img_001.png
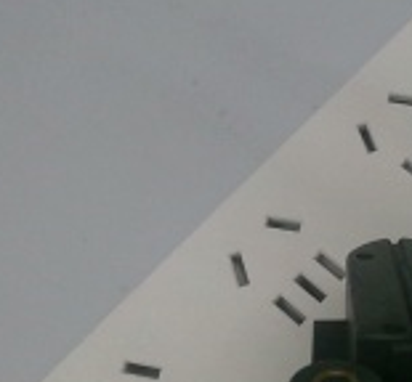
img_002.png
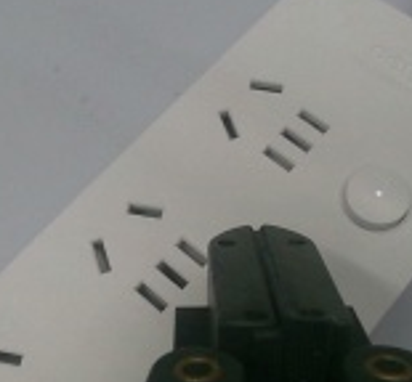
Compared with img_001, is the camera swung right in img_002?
yes
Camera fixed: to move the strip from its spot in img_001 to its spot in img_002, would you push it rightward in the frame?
no
